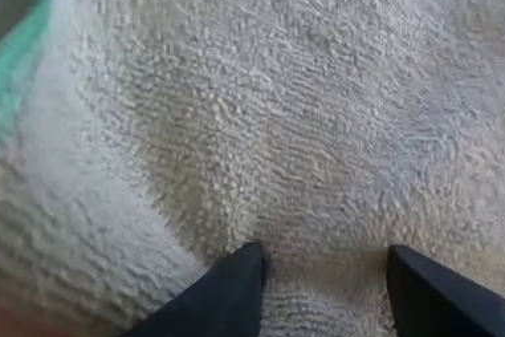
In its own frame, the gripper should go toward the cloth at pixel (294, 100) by 0.8 cm to the left and 3.7 cm up.
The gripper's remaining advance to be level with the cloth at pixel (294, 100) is 2.3 cm.
